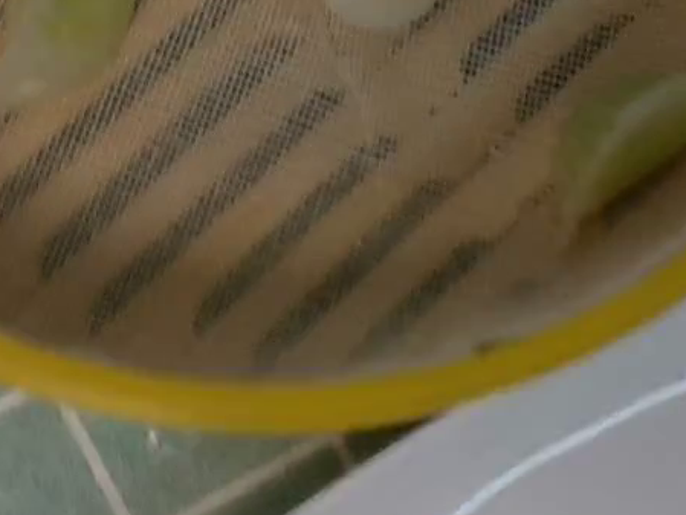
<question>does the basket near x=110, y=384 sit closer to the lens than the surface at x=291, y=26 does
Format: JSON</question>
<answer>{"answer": true}</answer>
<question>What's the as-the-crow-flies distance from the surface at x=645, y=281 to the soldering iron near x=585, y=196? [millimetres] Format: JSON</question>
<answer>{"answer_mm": null}</answer>
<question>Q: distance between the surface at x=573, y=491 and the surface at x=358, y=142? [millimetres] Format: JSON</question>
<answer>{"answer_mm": 84}</answer>
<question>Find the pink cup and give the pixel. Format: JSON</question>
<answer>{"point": null}</answer>
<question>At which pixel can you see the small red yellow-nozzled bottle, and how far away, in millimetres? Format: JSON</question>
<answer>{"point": null, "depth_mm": null}</answer>
